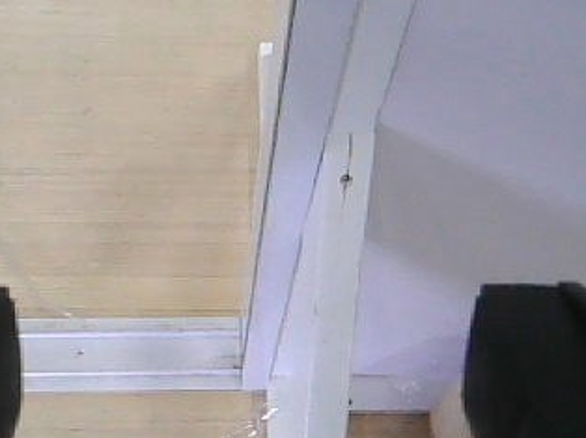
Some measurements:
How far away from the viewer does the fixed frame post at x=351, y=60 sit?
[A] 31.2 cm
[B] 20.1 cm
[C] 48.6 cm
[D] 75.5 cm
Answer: [C]
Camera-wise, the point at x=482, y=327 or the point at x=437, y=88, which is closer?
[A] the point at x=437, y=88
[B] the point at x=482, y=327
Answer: [B]
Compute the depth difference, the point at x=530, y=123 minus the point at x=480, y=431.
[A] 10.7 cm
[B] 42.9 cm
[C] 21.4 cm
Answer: [B]
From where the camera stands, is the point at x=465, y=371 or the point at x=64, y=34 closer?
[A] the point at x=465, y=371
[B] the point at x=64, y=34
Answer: [A]
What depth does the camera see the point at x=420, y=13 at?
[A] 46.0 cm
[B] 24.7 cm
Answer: [A]
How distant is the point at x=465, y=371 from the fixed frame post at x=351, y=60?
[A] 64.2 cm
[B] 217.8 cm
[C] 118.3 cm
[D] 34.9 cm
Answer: [D]
